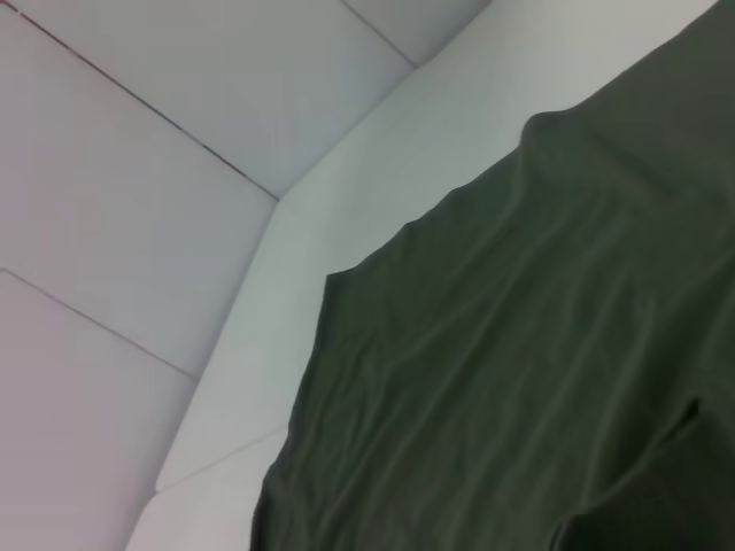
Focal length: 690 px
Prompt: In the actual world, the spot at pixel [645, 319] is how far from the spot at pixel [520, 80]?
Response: 0.40m or so.

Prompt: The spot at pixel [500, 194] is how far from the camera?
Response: Estimated at 0.59m.

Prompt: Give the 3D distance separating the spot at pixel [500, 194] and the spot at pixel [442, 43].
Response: It's about 0.48m.

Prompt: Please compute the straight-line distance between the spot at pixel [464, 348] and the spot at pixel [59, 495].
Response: 0.64m

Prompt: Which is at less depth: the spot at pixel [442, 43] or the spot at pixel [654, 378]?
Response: The closer one is the spot at pixel [654, 378].

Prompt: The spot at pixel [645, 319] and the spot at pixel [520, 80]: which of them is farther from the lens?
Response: The spot at pixel [520, 80] is deeper.

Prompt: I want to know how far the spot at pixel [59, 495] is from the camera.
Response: 0.89m, roughly.

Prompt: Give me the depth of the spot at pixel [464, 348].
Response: Approximately 0.50m.

